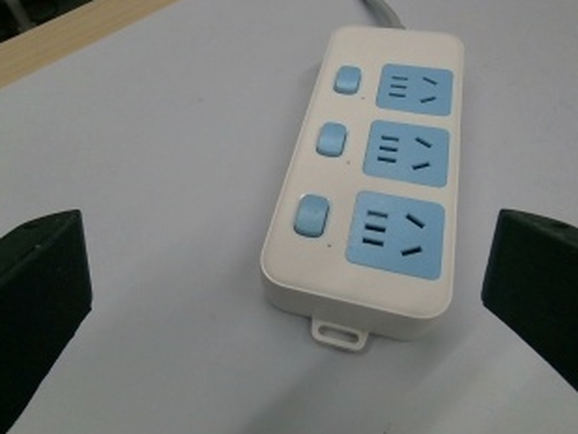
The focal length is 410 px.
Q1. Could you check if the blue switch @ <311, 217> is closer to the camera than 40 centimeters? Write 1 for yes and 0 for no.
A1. 1

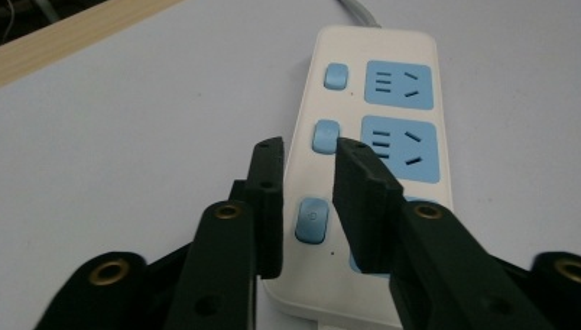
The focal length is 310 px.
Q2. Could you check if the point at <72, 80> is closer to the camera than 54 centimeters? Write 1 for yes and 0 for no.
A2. 1

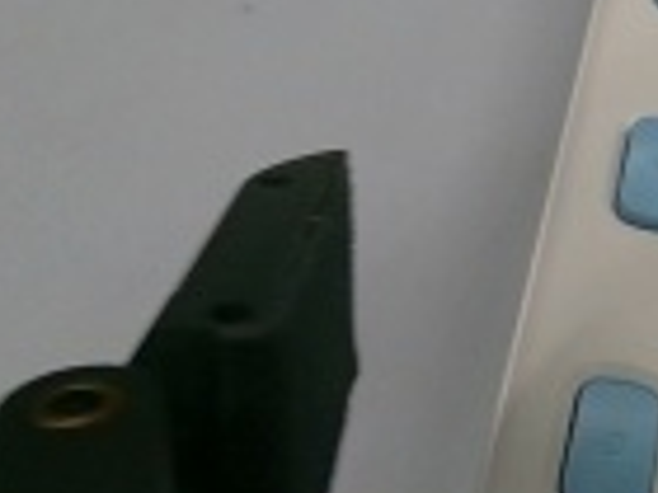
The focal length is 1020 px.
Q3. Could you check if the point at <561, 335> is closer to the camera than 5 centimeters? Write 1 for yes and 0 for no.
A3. 0

